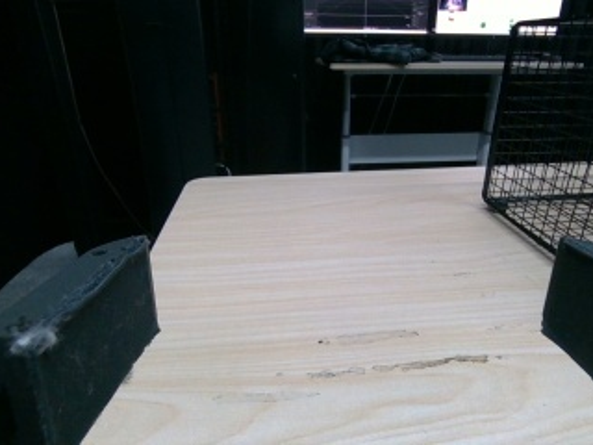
the surface at (x=232, y=149) depth value: 173 centimetres.
the surface at (x=176, y=156) depth value: 142 centimetres.
the surface at (x=176, y=149) depth value: 141 centimetres.
the surface at (x=102, y=267) depth value: 8 centimetres.
the surface at (x=25, y=371) depth value: 6 centimetres.
the surface at (x=584, y=273) depth value: 7 centimetres.
sensor-to-surface at (x=460, y=80) distance: 200 centimetres.
